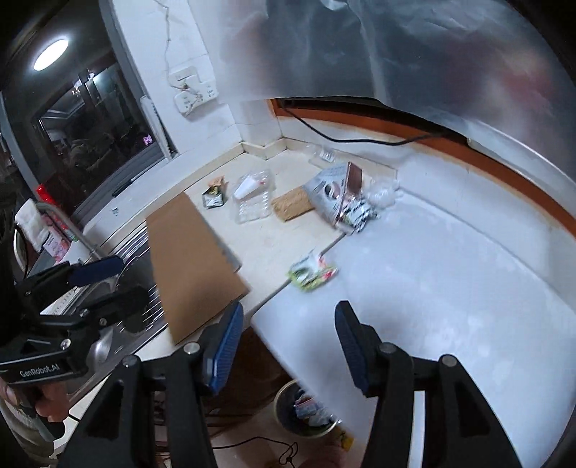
(1) What distance separates point (x=189, y=372) from the camera? Report lengths in centimeters. Roughly is fine. Format: JSON
Solution: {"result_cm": 6}
(2) From the camera, how far is point (x=463, y=320)? Report lengths in centimeters. Roughly is fine. Format: JSON
Solution: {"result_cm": 23}
(3) I'm wondering how far point (x=476, y=258) is from point (x=274, y=216). Report lengths in centimeters. Roughly is fine. Format: JSON
Solution: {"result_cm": 41}
(4) Depth of point (x=180, y=323) from the viewer? Report lengths in centimeters. Roughly is fine. Format: JSON
Solution: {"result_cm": 34}
(5) What distance is point (x=271, y=134) from the camera at? Report lengths in centimeters. Roughly is fine. Format: JSON
Solution: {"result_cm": 64}
(6) From the camera's point of view, is point (x=476, y=258) or point (x=167, y=139) farther away? Format: JSON
Solution: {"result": "point (x=167, y=139)"}
